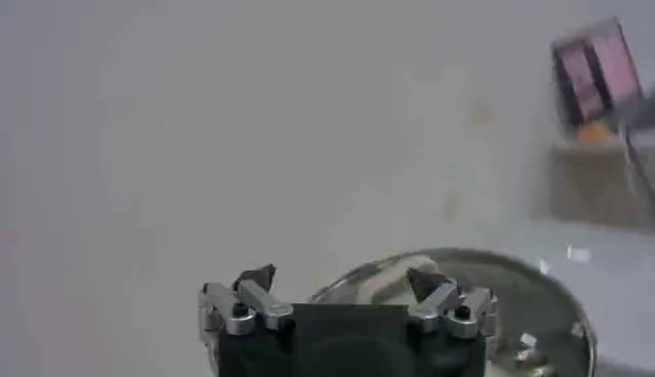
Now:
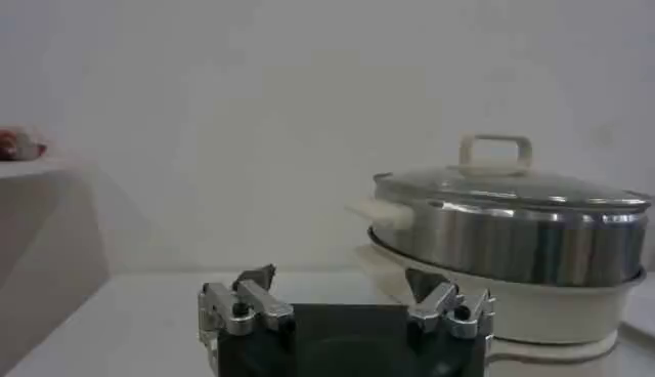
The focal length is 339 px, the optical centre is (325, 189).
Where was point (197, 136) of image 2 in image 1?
[23, 319]
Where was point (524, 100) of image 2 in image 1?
[425, 149]
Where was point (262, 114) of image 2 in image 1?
[116, 259]
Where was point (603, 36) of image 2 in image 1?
[483, 64]
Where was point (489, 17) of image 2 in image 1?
[370, 70]
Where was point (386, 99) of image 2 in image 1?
[275, 193]
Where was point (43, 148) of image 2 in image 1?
out of view
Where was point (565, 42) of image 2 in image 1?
[451, 78]
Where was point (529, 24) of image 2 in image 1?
[412, 67]
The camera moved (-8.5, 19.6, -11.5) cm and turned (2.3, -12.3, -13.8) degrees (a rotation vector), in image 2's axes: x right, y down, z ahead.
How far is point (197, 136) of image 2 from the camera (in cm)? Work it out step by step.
Match in image 1: (23, 319)
Lens distortion: small
Corrected for the turn = (23, 319) rotated by (-2.3, 12.3, 13.8) degrees = (112, 256)
Shift in y = 256 - 136 = 120 px
Pixels from centre = 256 - 189 = 67 px
Depth = (focal length * move down - pixels from centre * move ahead) / shift = (339 * 19.6 - 67 * (-11.5)) / 120 = (6644.4 - (-770.5)) / 120 = 7414.9 / 120 = 61.8 cm
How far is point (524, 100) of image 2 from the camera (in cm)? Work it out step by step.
Match in image 1: (425, 149)
Lens distortion: small
Corrected for the turn = (425, 149) rotated by (-2.3, 12.3, 13.8) degrees = (516, 196)
Shift in y = 196 - 100 = 96 px
Pixels from centre = 196 - 189 = 7 px
Depth = (focal length * move down - pixels from centre * move ahead) / shift = (339 * 19.6 - 7 * (-11.5)) / 96 = (6644.4 - (-80.5)) / 96 = 6724.9 / 96 = 70.1 cm
